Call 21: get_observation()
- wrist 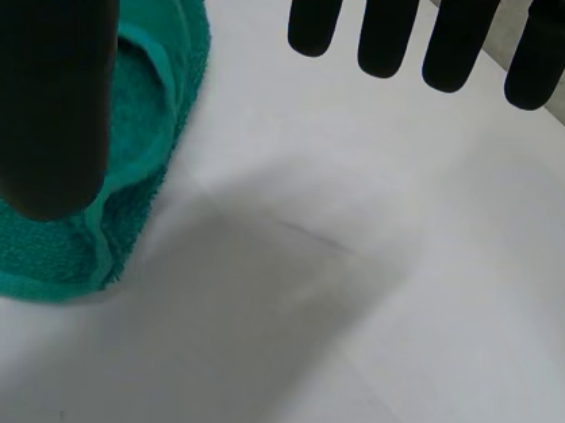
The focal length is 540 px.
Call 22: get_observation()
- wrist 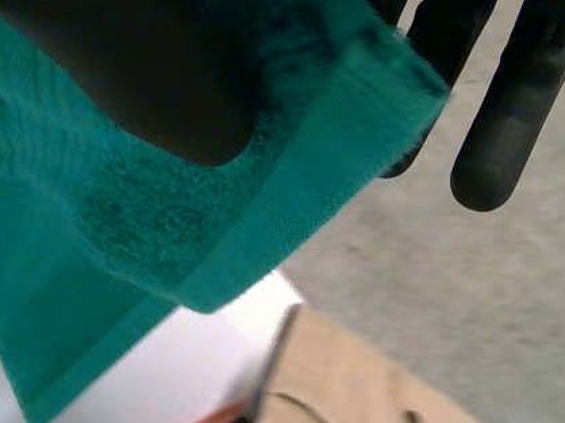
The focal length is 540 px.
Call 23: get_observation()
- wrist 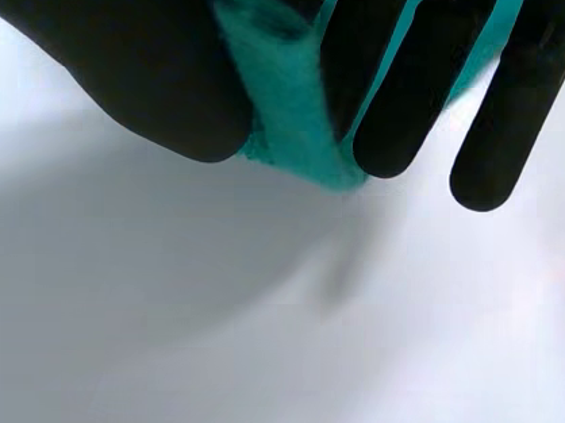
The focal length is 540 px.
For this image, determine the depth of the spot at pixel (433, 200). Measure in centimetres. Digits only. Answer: 24.1
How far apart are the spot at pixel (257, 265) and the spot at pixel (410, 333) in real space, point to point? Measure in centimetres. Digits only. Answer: 7.0
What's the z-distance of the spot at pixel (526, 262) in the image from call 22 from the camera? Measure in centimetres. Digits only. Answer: 66.1
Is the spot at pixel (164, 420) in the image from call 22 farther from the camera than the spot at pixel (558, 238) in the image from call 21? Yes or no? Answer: Yes
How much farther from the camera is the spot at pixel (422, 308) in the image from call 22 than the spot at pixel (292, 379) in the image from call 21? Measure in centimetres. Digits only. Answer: 50.7
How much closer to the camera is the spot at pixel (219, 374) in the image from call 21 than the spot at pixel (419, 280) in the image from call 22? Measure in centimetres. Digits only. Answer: 51.0
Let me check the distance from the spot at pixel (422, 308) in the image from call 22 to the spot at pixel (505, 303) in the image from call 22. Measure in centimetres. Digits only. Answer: 10.8
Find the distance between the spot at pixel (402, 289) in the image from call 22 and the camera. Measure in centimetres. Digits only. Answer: 72.7
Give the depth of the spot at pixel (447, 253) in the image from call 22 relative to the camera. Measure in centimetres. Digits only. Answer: 69.4
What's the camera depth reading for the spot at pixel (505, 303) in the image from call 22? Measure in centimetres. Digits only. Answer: 68.3
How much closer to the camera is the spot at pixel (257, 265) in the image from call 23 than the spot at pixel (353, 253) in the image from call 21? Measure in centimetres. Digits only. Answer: 8.0
